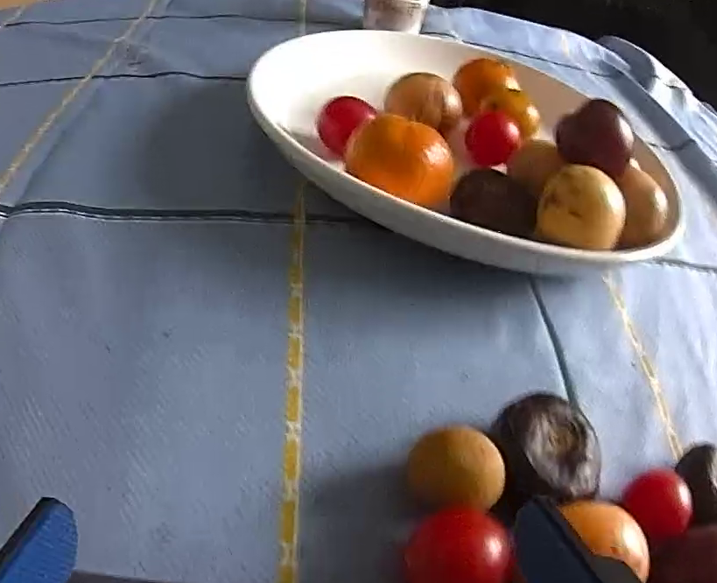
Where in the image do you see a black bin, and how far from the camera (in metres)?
Not in frame.
Give the 3D distance separating the tan round fruit at (456,468) and the surface at (4,532). (in metres)
Roughly 0.135 m.
What's the distance from my viewpoint to the surface at (40,341) in metres?
Roughly 0.173 m.
I'd like to know the distance between the surface at (270,485) and the surface at (212,526). (in metres)
Roughly 0.022 m.
